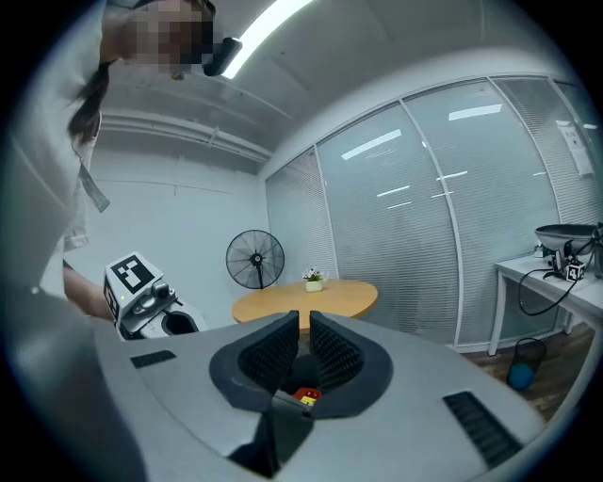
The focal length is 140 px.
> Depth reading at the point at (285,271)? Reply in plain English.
Seen from the camera, the point at (285,271) lies at a depth of 2.01 m.
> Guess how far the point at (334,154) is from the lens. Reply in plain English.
Along the camera's viewing axis, the point at (334,154) is 1.43 m out.
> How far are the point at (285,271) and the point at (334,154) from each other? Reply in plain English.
The 3D distance between the point at (285,271) and the point at (334,154) comes to 1.64 m.
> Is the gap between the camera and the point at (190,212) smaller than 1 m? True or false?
false
